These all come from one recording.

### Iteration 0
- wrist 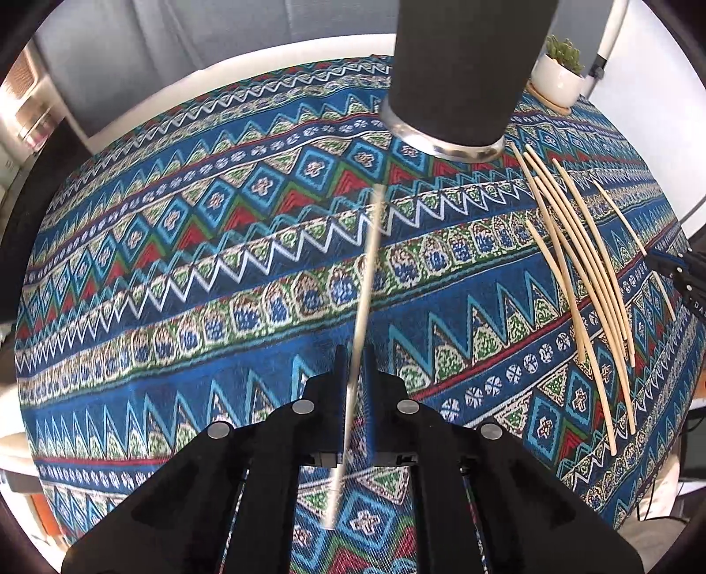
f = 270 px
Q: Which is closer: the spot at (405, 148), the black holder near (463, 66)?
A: black holder near (463, 66)

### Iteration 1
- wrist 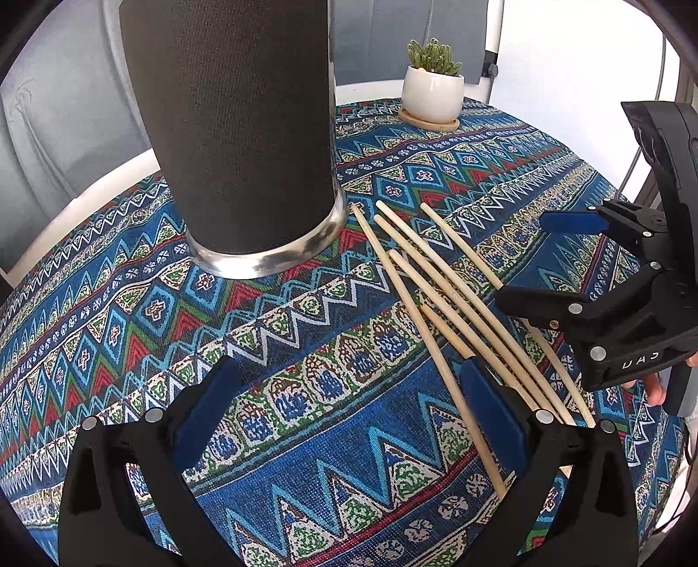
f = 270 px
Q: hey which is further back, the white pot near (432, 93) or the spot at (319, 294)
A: white pot near (432, 93)
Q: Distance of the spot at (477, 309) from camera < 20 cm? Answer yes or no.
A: yes
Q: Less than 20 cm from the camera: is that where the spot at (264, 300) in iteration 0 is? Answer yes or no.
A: yes

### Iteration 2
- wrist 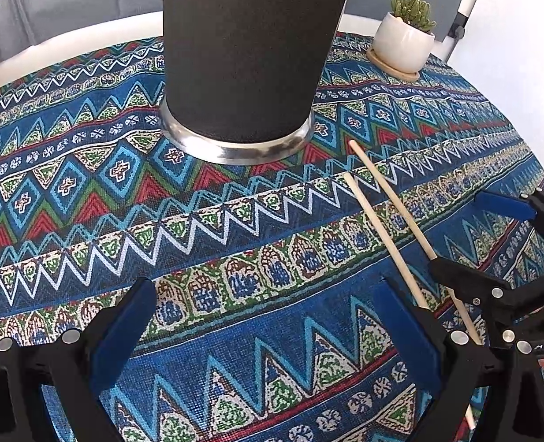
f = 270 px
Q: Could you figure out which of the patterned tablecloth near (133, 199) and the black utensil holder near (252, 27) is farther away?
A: patterned tablecloth
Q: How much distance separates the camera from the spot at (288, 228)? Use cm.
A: 14.6
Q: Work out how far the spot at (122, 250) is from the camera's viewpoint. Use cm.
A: 12.1
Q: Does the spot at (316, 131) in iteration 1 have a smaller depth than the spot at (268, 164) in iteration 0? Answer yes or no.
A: yes

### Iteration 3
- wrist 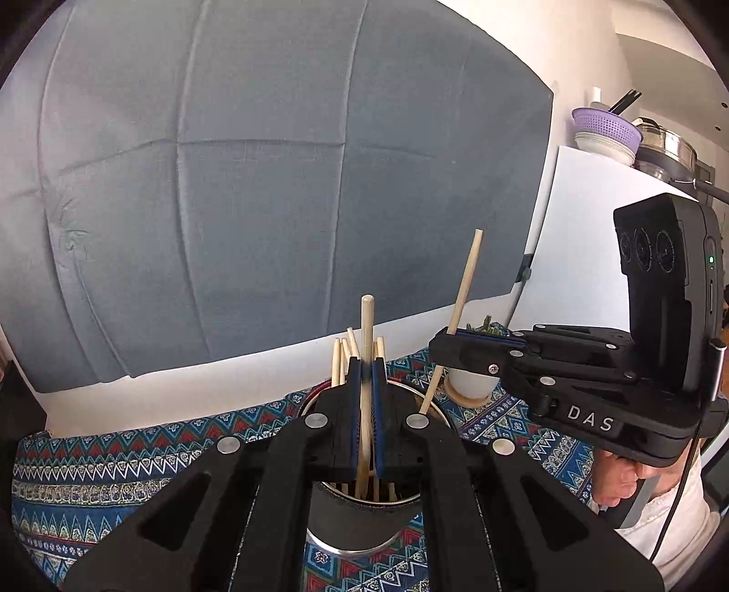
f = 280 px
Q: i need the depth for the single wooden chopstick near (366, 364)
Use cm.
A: 12.1
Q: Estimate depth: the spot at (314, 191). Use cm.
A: 33.5
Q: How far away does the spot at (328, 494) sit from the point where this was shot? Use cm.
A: 11.7

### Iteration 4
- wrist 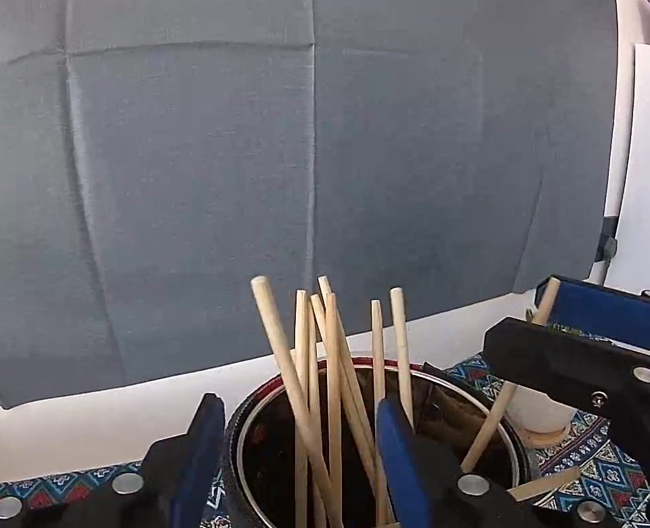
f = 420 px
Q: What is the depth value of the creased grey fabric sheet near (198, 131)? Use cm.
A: 31.6
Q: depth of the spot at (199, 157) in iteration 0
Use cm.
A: 18.4
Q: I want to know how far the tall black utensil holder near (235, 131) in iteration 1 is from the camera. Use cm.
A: 8.7
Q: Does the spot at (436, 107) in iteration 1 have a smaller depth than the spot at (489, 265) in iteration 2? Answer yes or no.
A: no
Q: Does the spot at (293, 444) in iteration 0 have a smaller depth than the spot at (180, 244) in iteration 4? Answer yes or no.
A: yes
